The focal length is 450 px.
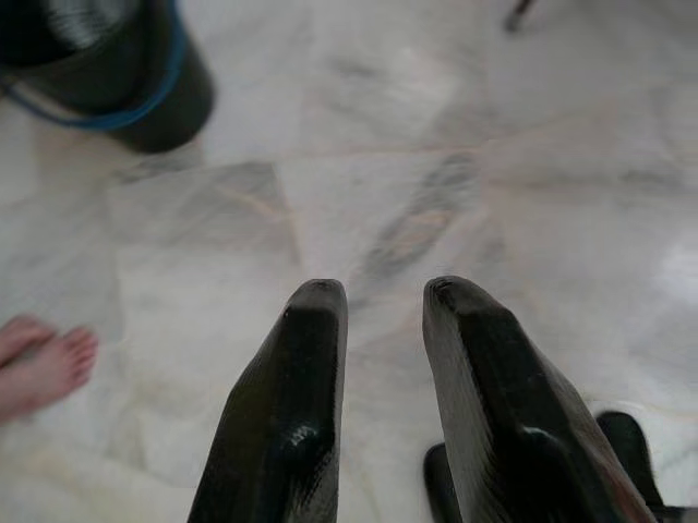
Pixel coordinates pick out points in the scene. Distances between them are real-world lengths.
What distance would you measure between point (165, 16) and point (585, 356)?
75.2 centimetres

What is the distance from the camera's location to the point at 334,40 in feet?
2.743

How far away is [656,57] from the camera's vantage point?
31.97 inches

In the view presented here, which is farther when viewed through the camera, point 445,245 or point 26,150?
point 26,150

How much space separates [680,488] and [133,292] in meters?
0.871

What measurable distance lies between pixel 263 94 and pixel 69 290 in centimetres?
50.5

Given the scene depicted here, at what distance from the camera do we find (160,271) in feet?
2.563

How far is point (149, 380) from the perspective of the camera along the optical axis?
0.719 m

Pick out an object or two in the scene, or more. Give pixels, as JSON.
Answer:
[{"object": "bin", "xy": [104, 67]}]

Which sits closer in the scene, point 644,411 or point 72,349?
point 644,411

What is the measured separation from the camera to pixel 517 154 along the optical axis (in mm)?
757

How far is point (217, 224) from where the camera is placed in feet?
2.570

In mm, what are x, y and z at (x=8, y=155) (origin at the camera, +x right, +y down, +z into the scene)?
(-695, -223, 884)

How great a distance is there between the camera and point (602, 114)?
79.4cm

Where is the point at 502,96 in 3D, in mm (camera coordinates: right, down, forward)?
(264, -304, 793)

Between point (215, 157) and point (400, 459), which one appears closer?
point (400, 459)

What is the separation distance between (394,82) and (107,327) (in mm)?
667

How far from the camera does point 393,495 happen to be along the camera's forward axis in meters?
0.623
